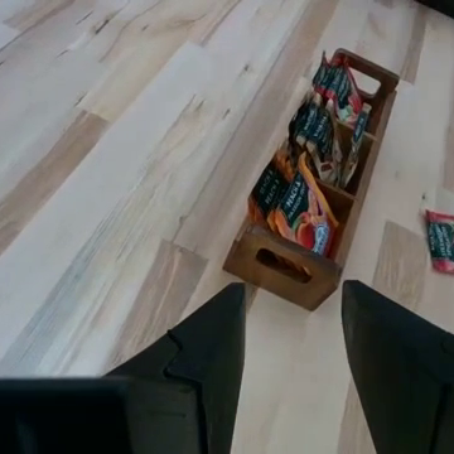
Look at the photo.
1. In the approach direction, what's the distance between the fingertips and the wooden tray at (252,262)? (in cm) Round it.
17 cm
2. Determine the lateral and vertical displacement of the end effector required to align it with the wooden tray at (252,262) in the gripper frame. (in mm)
16 mm left, 66 mm down
